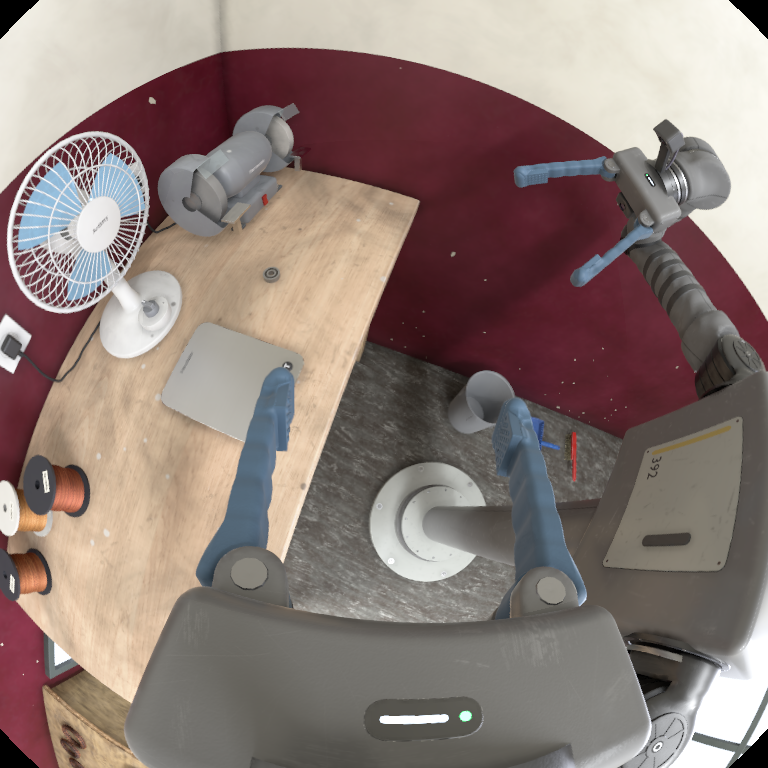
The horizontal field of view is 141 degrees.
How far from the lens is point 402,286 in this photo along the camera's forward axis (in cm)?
111.8

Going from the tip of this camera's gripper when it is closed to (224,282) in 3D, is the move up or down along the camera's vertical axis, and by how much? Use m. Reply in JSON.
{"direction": "up", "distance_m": 0.219}

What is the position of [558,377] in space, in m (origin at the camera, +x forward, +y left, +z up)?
(1.306, -0.821, 0.031)

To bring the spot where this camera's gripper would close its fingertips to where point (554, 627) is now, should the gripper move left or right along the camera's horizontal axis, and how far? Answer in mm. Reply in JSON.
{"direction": "right", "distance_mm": 27}

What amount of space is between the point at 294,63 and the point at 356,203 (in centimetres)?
42.8

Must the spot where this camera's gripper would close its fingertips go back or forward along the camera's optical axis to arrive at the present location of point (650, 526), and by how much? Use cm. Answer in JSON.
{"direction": "forward", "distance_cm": 5.0}

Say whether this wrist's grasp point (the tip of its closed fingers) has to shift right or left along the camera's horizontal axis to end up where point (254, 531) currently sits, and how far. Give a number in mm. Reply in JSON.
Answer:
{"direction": "left", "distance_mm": 44}

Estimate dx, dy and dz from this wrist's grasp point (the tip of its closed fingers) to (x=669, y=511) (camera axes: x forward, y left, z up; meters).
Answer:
(0.037, -0.299, -0.124)

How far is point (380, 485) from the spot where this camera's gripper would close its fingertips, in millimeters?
1212

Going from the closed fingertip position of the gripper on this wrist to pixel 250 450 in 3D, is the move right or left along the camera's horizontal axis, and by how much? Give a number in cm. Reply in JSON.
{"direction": "left", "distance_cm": 5.7}

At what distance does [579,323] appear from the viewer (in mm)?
965

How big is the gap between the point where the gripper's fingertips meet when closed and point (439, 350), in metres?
1.295

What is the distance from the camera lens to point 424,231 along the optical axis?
33.85 inches

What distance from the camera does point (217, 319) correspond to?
0.518 meters

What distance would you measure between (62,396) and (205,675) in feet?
2.414

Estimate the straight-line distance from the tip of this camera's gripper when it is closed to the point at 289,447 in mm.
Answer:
336

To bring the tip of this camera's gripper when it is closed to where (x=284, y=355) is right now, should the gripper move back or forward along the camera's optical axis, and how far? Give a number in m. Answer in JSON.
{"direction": "forward", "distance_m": 0.320}

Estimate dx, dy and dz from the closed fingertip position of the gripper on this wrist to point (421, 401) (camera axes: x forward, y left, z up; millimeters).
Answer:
(1310, -172, -71)

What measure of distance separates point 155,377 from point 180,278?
228 mm

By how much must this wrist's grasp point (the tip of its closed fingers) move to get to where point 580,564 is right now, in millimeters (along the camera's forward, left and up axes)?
(110, -236, -210)
